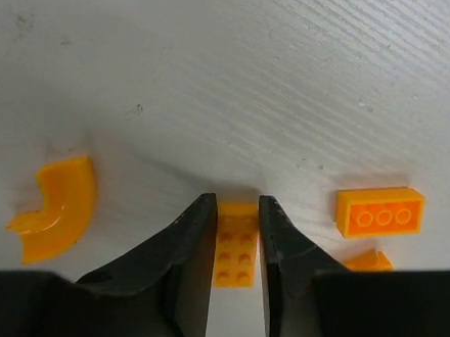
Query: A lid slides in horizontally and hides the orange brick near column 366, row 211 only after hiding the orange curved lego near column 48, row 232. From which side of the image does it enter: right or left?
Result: Left.
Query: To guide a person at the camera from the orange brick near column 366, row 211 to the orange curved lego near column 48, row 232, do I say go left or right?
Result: Left.
